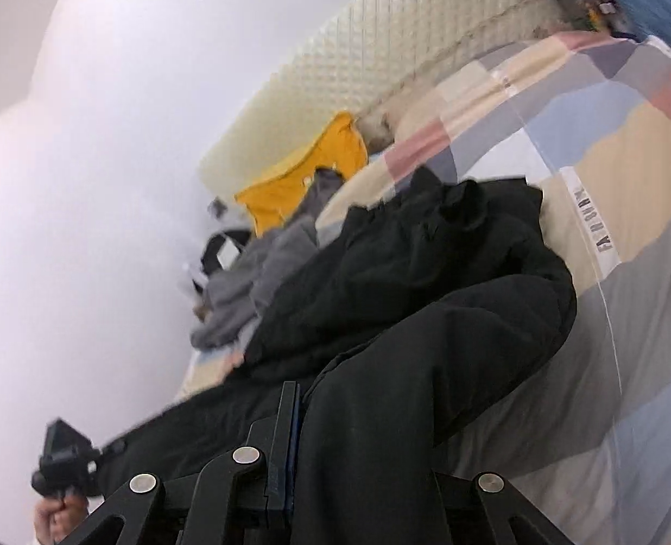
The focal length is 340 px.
(1) Is it point <484, 202> or point <203, 358> that's closer to the camera? Return JSON.
Solution: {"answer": "point <484, 202>"}
(2) The quilted cream headboard at <367, 68>: less than 2000 mm from camera? Return JSON.
Solution: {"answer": true}
(3) How far back from the lens is point <45, 227>, in mm? Return JSON.
Solution: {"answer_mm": 1248}
(4) Would point <307, 79> be farther from the viewpoint than point <118, 239>? Return JSON.
Solution: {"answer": false}
(5) Find the depth of point <231, 195>. Answer in mm. Return JSON.
Solution: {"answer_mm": 1553}
(6) Estimate the camera's range to point <216, 312>. Answer in mm. Return JSON.
Solution: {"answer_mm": 1062}
